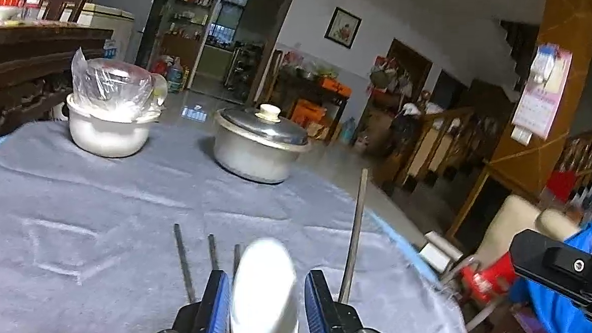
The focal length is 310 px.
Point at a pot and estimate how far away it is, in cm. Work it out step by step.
Pixel: (257, 146)
Edge pixels: (214, 141), (310, 146)
Apparent span = sqrt((310 - 214)^2 + (146 - 141)^2) = 96 px
Physical span ≈ 19.4 cm
Distance from the camera = focal length * physical span / apparent span = 310 * 19.4 / 96 = 62.6 cm
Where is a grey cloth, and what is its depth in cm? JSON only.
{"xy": [46, 253], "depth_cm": 26.5}
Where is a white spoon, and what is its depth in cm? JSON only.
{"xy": [263, 305], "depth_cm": 11.7}
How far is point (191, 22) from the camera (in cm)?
400.7
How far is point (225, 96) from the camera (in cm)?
465.0
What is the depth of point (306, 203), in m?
0.623
